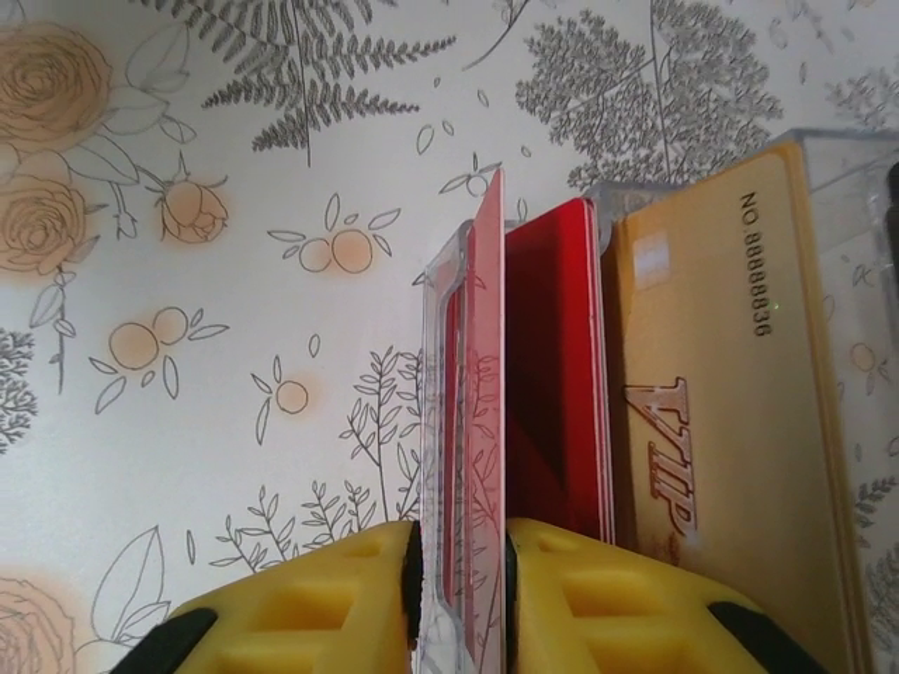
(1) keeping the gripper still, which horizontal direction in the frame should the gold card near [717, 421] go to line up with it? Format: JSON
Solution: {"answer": "left"}
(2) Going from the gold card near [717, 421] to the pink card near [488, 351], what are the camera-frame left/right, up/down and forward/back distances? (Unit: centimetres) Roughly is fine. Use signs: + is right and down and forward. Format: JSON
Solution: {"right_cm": -4, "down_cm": -1, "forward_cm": -1}
